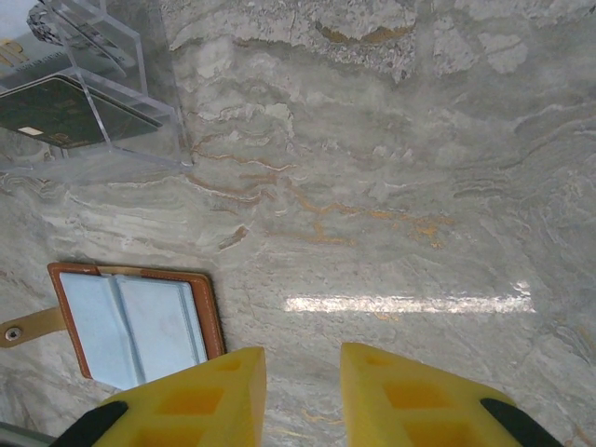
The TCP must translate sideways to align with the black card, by 125 mm to the left.
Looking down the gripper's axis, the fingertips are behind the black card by 117 mm.
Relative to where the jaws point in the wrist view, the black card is 46 mm up.
